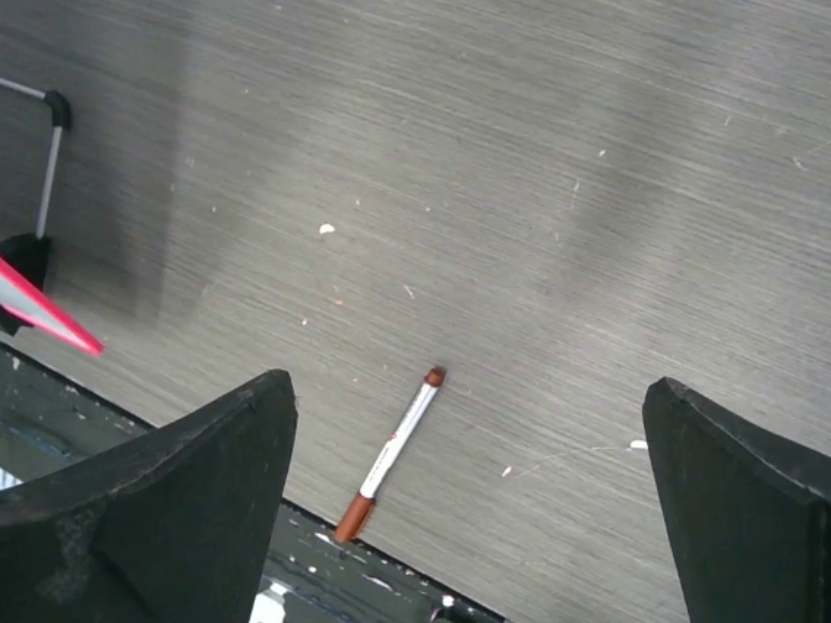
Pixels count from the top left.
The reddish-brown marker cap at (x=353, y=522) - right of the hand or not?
nope
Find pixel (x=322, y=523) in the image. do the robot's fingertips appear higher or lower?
higher
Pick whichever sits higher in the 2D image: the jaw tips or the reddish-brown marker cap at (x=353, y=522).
the jaw tips
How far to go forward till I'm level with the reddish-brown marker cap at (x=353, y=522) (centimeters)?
7.9 cm
